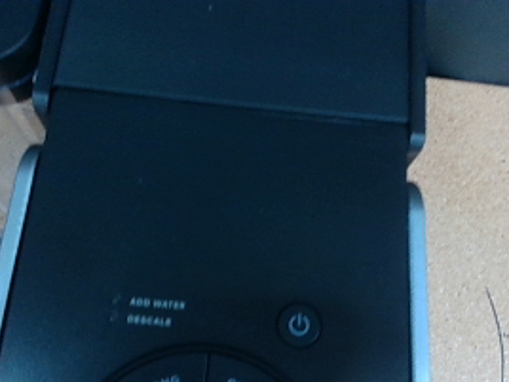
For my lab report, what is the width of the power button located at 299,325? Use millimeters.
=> 12 mm
